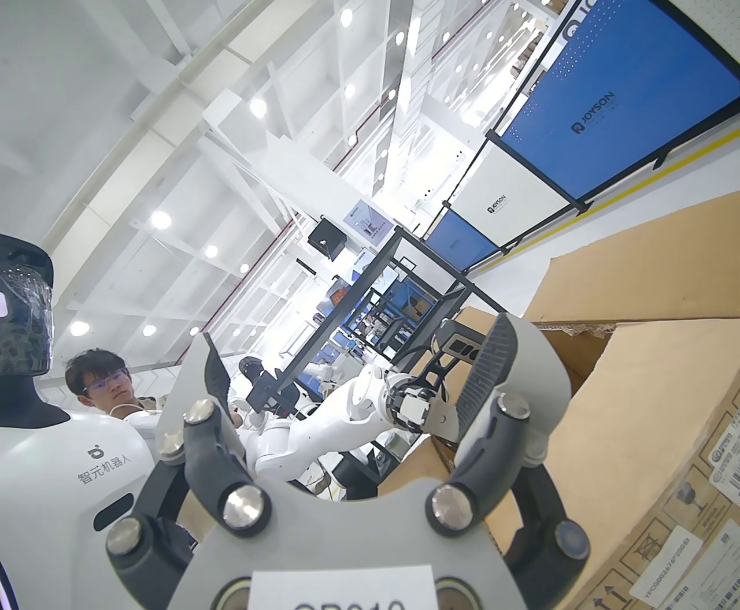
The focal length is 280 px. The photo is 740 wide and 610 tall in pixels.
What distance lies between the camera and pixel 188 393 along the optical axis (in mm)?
94

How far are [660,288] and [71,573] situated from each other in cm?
66.4

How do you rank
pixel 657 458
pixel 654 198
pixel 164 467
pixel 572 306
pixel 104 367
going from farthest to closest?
1. pixel 654 198
2. pixel 104 367
3. pixel 572 306
4. pixel 657 458
5. pixel 164 467

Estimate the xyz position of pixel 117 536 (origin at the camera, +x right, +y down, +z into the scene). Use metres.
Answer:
(-0.059, 0.055, 0.065)

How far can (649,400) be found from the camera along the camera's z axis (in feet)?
0.603

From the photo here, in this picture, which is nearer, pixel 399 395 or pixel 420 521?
pixel 420 521

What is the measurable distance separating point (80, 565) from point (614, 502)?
0.524m

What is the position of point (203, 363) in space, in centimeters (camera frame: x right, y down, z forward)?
(-5.6, 1.9, 10.1)

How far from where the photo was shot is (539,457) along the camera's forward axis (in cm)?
7.5

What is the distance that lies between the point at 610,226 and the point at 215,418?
2.687 m

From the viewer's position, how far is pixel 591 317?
28.9 cm

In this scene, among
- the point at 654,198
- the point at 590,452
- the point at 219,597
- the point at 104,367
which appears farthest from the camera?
the point at 654,198

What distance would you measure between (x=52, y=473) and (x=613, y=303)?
0.659 metres

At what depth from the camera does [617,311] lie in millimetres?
258

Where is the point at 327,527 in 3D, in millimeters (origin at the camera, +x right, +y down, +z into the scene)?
(-7, 47, 61)

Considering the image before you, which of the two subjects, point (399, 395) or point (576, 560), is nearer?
point (576, 560)

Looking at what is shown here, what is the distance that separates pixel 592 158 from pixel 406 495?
9.869 ft

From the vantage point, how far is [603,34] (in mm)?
1373

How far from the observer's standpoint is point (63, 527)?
29.4 centimetres

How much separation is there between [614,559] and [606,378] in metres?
0.138

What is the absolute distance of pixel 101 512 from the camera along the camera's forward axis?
1.094 feet

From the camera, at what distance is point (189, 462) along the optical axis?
7.4cm

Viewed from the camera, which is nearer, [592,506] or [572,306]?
[592,506]
